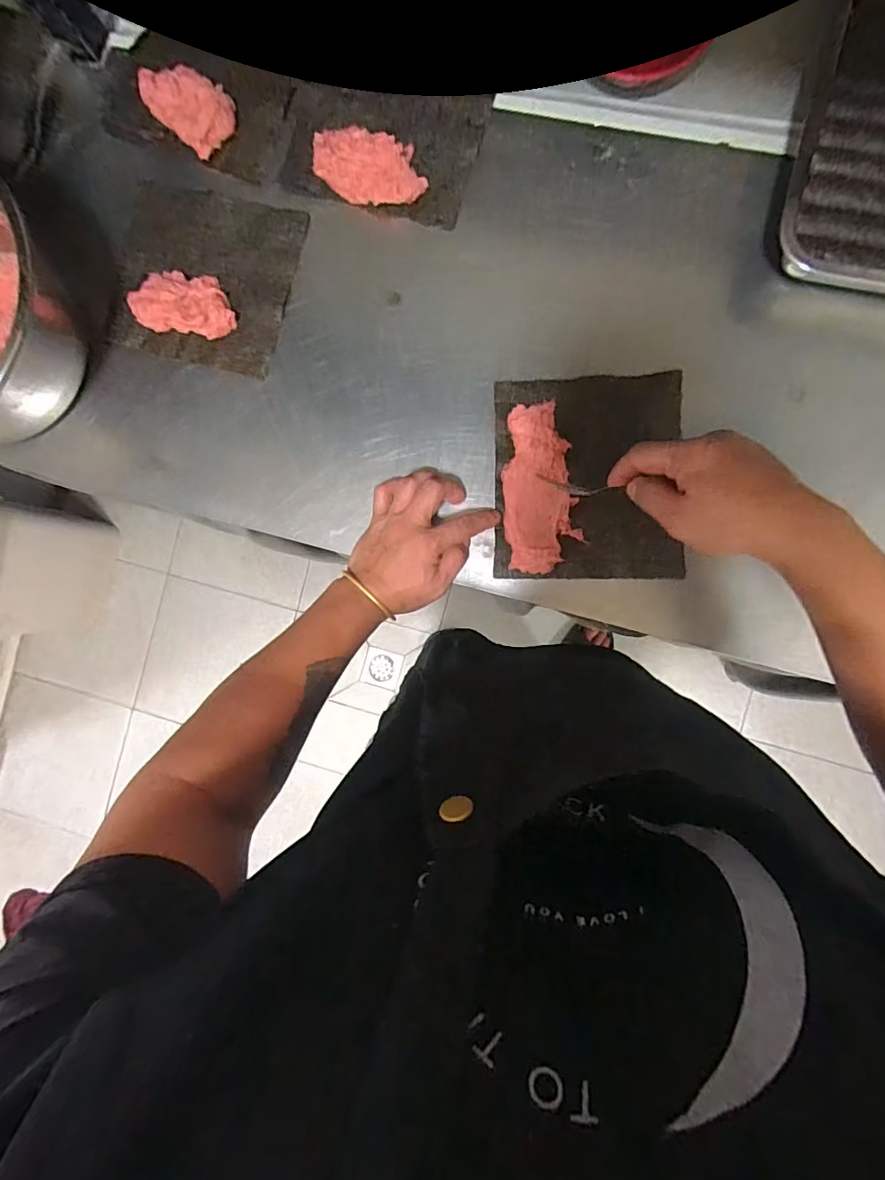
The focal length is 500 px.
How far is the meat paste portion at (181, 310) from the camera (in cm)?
53.2
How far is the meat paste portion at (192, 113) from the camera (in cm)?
53.3
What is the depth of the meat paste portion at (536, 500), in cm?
49.6
